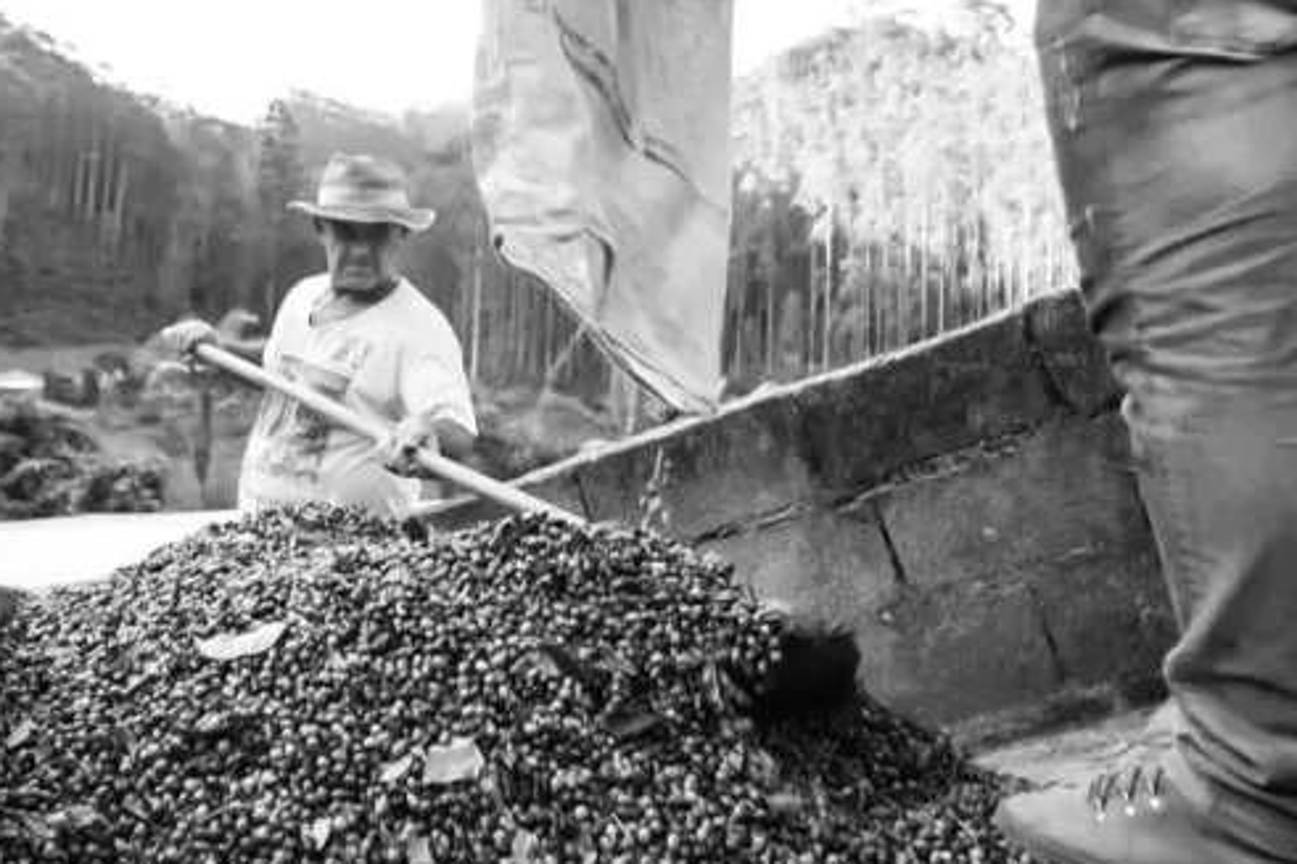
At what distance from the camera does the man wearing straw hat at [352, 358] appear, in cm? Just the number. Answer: 327.4
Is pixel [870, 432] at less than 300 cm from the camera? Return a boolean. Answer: true
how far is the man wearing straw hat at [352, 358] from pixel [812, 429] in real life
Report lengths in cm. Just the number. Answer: 155.6
